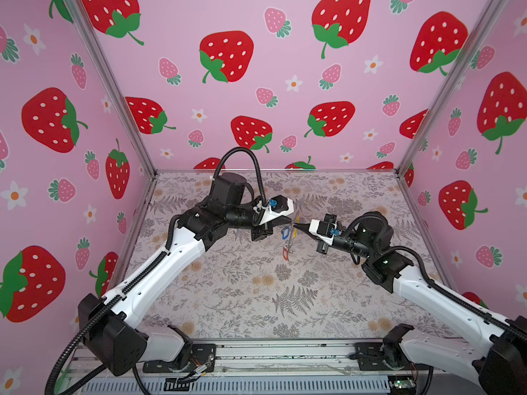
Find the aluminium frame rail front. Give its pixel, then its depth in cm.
(343, 367), 75.1 cm
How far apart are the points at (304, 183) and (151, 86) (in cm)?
73.0
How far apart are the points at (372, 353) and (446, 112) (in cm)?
87.9
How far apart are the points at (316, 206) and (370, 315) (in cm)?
45.1
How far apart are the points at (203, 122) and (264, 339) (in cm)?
83.0
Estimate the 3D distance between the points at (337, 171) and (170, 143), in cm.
77.4
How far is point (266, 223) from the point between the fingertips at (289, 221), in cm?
9.7
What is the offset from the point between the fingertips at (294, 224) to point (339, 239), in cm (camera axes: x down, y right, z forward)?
3.1, 10.4, -6.1
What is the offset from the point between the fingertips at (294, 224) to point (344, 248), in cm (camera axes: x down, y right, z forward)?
5.4, 11.7, -5.6
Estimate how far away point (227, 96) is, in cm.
98.5
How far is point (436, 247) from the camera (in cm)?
104.0
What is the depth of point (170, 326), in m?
0.672
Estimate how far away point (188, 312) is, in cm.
84.4
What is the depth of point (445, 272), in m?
0.976
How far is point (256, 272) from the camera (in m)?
0.927
